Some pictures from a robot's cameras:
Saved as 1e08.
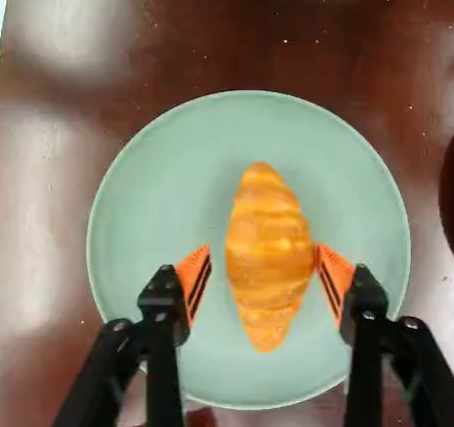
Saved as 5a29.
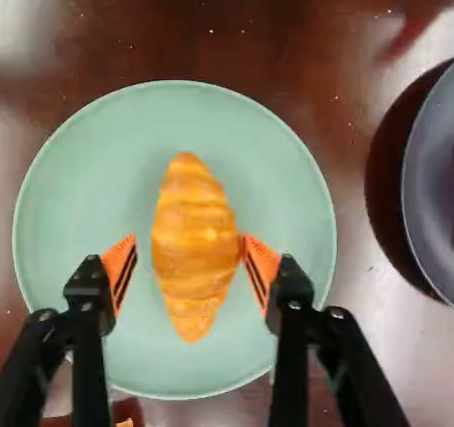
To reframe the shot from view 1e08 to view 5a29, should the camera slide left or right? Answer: right
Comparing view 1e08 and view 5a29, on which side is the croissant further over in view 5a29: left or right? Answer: left
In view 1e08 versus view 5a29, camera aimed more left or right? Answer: left
